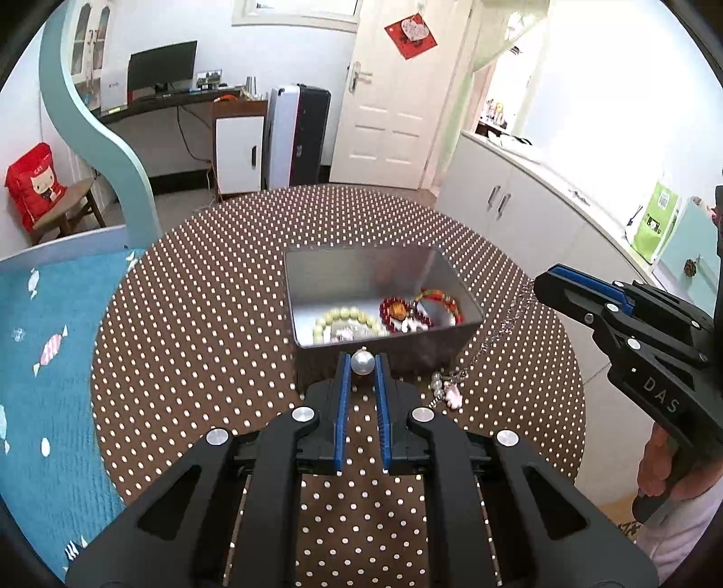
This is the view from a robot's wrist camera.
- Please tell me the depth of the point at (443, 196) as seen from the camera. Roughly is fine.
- about 134 centimeters
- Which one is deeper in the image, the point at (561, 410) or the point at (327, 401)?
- the point at (561, 410)
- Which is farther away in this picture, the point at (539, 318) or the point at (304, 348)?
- the point at (539, 318)
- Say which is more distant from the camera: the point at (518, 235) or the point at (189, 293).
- the point at (518, 235)
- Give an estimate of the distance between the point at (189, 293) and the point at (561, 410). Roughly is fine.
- about 41 centimeters
